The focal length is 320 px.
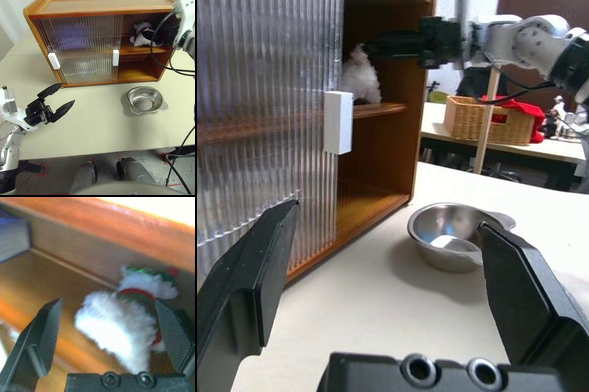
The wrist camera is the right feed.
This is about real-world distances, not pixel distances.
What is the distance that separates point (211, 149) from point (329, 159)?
0.420 ft

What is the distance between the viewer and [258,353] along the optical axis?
74 mm

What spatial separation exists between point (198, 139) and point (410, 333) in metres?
0.232

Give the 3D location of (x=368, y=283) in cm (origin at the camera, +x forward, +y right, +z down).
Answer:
(34.5, -2.7, 9.5)

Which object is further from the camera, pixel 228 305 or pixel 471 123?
pixel 471 123

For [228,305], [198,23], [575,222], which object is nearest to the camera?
[228,305]

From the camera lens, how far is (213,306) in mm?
61

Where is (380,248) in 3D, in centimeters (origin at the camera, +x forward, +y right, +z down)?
(41.2, -1.7, 6.6)

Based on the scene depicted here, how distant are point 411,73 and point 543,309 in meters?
0.431

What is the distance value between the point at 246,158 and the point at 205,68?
6.8cm

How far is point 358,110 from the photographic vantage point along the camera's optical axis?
0.369m

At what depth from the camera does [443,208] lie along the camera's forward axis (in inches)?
17.74

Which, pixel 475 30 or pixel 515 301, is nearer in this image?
pixel 515 301

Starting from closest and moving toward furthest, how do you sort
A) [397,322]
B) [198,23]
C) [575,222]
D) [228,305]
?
[228,305], [198,23], [397,322], [575,222]

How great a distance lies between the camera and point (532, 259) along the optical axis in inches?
3.32

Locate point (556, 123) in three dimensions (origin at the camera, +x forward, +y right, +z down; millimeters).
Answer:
(1256, 618, -277)

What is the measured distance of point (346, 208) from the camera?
46.1cm

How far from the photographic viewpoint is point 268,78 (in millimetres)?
234

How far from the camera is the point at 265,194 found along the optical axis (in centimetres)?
25.9

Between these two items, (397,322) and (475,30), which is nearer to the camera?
(397,322)

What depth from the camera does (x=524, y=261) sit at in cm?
8.4

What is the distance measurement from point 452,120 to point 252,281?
1.123m

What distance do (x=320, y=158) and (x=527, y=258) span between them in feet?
0.836
